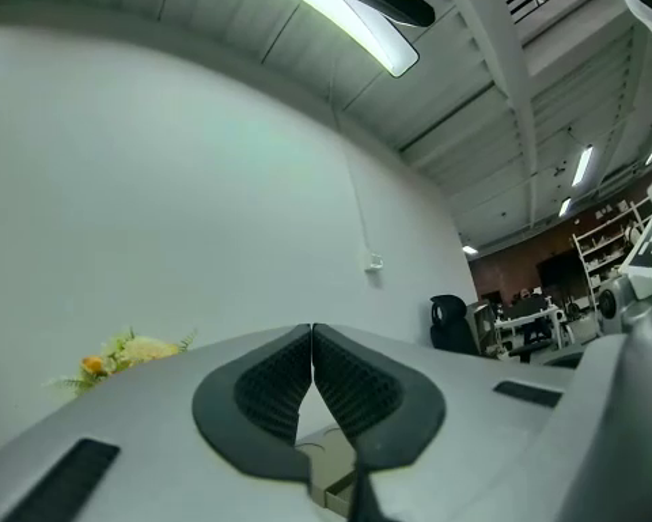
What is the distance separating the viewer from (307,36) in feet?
2.599

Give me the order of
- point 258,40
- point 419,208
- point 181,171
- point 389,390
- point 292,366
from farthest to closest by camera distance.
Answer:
point 419,208 → point 258,40 → point 181,171 → point 292,366 → point 389,390

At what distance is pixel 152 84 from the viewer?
44.2cm

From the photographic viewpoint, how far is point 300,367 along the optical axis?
10.4 cm

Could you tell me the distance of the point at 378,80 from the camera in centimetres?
114.2

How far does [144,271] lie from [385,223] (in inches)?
43.77

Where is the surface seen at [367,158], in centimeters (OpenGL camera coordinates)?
(30.1, 71.0, -130.8)

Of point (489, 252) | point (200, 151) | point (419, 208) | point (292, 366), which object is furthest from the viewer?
point (489, 252)

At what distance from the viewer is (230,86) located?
27.39 inches

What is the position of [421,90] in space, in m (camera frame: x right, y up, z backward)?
(0.802, 1.319, -1.219)

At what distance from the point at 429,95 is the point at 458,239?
161.4 centimetres

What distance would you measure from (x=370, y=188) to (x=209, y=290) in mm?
1040

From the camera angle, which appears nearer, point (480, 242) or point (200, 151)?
point (200, 151)

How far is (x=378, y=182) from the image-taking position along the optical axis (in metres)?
1.280

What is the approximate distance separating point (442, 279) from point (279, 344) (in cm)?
165.0

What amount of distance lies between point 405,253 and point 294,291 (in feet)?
2.646

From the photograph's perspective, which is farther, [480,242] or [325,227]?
[480,242]

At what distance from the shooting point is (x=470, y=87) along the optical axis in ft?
3.796

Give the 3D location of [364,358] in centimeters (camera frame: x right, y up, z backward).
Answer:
(1.6, -4.0, -8.1)

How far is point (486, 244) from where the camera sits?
4992 millimetres

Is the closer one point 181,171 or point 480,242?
point 181,171

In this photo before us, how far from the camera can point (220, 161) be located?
584mm

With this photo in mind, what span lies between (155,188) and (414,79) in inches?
70.42
